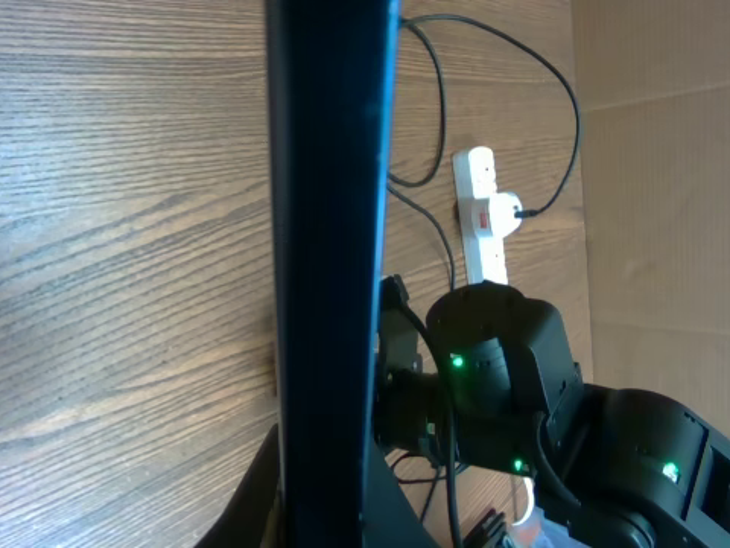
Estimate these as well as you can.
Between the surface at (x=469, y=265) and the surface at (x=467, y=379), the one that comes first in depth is the surface at (x=467, y=379).
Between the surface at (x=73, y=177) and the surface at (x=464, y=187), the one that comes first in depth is the surface at (x=73, y=177).
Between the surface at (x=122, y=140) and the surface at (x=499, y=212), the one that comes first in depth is the surface at (x=122, y=140).
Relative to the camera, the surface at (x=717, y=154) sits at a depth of 770 millimetres.
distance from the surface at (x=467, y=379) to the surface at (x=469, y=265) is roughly 359 millimetres
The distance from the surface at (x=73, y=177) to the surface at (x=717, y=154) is 857 millimetres.
